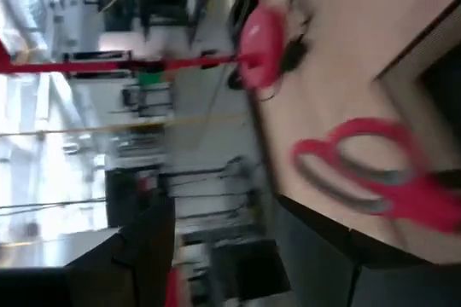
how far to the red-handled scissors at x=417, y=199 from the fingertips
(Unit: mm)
123 mm
